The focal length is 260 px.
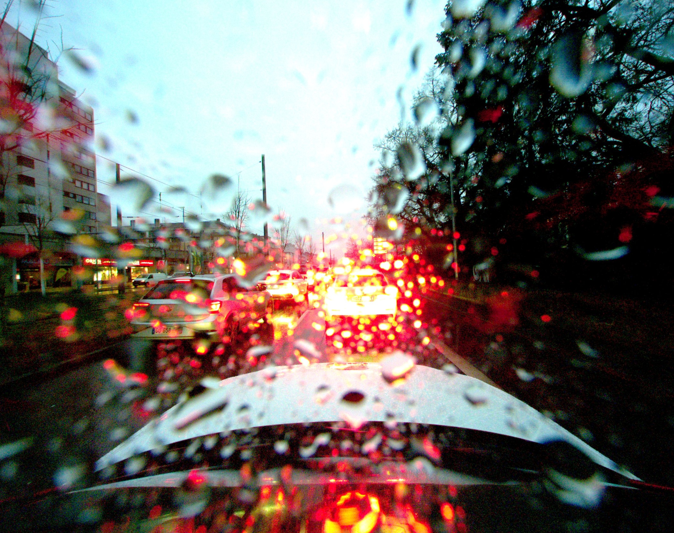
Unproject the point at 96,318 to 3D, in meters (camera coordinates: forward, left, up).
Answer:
(8.32, 7.61, -1.62)

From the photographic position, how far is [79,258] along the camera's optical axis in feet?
105

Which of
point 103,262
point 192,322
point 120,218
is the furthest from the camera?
point 103,262

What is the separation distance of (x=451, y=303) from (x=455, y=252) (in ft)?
18.3

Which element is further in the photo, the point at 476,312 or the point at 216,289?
the point at 476,312

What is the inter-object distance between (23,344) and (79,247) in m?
37.2

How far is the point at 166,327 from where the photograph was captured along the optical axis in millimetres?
4507

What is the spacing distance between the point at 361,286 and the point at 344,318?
0.83 m

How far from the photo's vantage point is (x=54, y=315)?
29.9ft

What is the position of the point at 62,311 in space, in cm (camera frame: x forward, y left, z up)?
(1016, 1057, -172)

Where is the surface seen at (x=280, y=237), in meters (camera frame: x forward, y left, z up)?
(24.46, 5.33, 2.68)

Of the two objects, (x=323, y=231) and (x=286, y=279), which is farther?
(x=323, y=231)

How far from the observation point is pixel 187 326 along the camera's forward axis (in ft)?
14.9

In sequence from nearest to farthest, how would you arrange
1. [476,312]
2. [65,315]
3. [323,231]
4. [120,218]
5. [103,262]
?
[476,312] → [65,315] → [120,218] → [103,262] → [323,231]

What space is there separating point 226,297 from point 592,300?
6.92 metres

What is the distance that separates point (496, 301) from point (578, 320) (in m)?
2.83

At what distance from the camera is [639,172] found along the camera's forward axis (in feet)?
19.0

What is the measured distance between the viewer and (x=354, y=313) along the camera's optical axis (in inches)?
233

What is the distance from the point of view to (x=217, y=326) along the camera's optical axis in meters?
4.65

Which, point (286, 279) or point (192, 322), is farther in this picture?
point (286, 279)

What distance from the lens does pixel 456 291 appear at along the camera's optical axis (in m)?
10.5

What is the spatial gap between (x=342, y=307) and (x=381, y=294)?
96 cm

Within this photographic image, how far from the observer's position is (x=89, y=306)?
11679 mm
